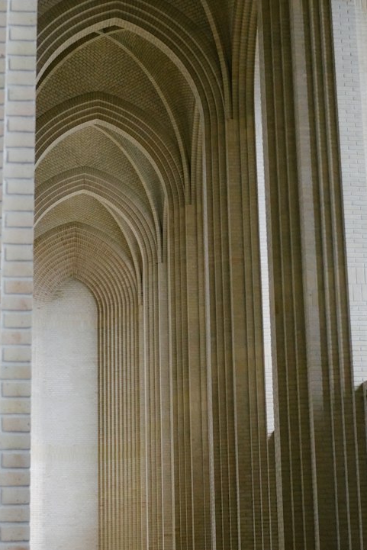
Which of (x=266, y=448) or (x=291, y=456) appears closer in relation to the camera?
(x=291, y=456)

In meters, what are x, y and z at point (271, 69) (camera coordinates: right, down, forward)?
(1.18, -2.76, 15.04)

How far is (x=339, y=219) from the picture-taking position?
13.8m

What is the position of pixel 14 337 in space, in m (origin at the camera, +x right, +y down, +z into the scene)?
(-0.65, 0.24, 4.33)

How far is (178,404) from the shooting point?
24.2 meters

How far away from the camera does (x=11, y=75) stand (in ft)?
14.9

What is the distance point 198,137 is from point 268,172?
372 inches

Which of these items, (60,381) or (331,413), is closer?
(331,413)

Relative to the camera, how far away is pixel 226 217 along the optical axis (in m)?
19.9

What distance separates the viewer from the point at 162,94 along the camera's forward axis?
80.3 ft

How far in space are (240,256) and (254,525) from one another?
4.48m

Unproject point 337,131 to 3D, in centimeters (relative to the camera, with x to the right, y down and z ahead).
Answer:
(191, -178, 1392)

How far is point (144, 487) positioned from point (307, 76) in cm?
2057

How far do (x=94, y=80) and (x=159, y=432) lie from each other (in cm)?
881

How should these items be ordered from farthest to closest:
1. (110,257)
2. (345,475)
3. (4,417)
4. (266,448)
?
(110,257) → (266,448) → (345,475) → (4,417)

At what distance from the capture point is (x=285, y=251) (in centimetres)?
1437

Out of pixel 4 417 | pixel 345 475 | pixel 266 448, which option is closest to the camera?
pixel 4 417

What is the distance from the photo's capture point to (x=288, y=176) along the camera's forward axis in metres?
14.5

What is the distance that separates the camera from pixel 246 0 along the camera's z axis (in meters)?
19.3

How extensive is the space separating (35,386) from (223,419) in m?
17.5

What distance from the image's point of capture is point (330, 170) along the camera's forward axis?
13923 millimetres

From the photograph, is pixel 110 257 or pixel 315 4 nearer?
pixel 315 4

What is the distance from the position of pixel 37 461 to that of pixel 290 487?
22.5 meters
